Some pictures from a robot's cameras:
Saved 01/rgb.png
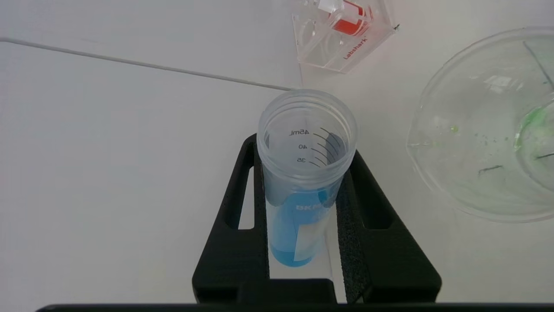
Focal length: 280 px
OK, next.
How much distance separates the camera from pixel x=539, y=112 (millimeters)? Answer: 186
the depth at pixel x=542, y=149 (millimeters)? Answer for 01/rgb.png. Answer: 180
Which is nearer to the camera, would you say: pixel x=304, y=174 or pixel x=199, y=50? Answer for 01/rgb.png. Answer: pixel x=304, y=174
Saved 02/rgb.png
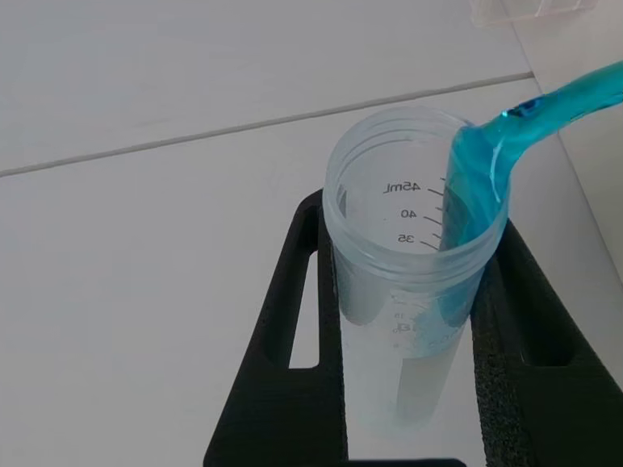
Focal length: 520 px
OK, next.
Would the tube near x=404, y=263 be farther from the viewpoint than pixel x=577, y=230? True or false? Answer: false
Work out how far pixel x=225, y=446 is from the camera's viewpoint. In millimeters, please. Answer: 71
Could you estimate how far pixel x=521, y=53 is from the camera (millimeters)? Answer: 407
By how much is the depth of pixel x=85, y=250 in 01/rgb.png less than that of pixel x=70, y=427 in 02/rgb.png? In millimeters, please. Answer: 82
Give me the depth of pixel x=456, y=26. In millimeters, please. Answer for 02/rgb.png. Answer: 421
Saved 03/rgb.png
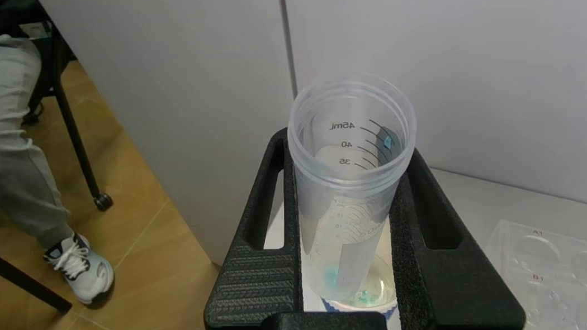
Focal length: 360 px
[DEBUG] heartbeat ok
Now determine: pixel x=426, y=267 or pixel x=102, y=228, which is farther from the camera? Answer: pixel x=102, y=228
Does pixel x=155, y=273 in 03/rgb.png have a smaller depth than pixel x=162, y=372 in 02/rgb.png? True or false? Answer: false
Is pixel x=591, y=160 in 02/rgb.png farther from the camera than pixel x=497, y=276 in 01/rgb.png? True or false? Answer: true
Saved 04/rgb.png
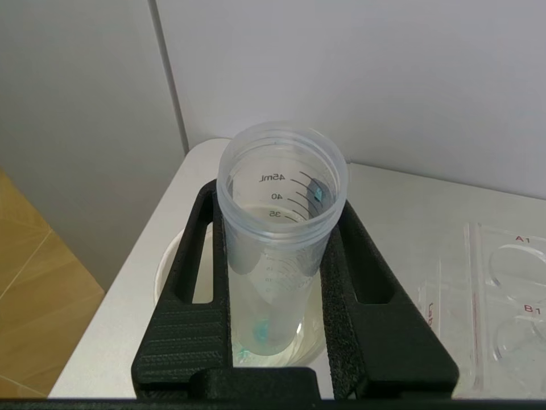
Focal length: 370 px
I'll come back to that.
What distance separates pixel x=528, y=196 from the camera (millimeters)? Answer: 302
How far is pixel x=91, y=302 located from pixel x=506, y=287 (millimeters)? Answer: 1043
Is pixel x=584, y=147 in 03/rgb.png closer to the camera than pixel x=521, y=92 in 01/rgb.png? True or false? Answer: false
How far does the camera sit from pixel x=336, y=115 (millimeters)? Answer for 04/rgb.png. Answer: 291
